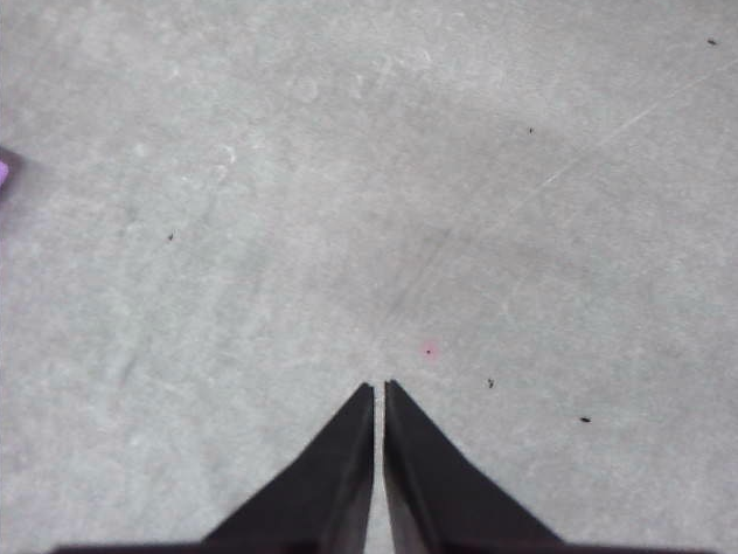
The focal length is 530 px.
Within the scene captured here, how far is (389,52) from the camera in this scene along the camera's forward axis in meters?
0.32

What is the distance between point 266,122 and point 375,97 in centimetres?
6.6

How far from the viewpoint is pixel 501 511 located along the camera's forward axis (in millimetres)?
73

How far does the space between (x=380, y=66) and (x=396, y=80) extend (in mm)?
14

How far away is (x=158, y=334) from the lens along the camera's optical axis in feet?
0.95

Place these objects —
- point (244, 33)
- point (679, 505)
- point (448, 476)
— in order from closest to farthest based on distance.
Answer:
point (448, 476)
point (679, 505)
point (244, 33)

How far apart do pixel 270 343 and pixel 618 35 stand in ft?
0.93

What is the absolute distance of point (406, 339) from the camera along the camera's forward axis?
292 mm

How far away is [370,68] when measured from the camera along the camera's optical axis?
1.054ft

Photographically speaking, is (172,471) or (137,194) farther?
(137,194)

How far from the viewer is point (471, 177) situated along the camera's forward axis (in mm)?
309

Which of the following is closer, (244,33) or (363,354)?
(363,354)

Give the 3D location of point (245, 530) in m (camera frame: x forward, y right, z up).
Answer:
(0.070, -0.016, -0.033)

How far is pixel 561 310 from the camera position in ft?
0.97

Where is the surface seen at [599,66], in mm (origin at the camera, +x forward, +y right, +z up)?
(323, 141, 129)

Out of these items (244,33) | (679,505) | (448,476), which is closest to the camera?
(448,476)

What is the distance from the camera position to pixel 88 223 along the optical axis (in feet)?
0.99

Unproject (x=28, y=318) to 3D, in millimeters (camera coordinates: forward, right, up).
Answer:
(291, -185, -22)

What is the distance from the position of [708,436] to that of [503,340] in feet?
0.39

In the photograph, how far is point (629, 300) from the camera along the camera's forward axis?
29.6 cm

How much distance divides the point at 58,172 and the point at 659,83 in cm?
36.0

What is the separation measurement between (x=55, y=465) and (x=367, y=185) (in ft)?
0.73

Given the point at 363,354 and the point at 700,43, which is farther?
the point at 700,43
